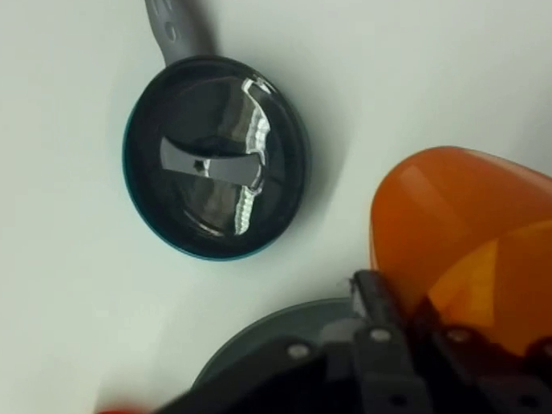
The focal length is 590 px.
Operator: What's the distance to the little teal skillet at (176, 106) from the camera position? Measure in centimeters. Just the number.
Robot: 34.4
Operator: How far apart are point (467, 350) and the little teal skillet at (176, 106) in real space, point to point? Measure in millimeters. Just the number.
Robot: 258
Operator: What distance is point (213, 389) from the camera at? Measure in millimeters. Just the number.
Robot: 106
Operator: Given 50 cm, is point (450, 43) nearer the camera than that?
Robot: Yes.
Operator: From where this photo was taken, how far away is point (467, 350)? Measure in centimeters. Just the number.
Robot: 12.1
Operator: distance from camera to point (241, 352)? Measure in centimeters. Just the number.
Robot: 36.8
